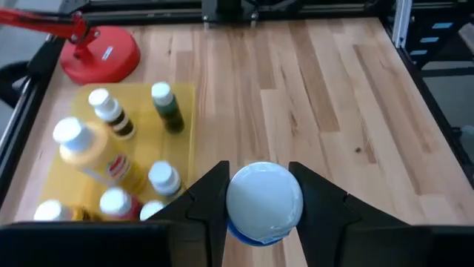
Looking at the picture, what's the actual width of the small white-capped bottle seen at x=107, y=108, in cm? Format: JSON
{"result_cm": 3.1}

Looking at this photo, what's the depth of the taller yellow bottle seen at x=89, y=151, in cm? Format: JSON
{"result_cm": 24.6}

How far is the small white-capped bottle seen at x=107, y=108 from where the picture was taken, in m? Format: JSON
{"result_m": 0.336}

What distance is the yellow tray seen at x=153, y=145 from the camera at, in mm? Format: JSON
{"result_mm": 406}

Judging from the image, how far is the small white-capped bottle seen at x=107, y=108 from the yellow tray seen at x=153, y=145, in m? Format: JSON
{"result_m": 0.097}

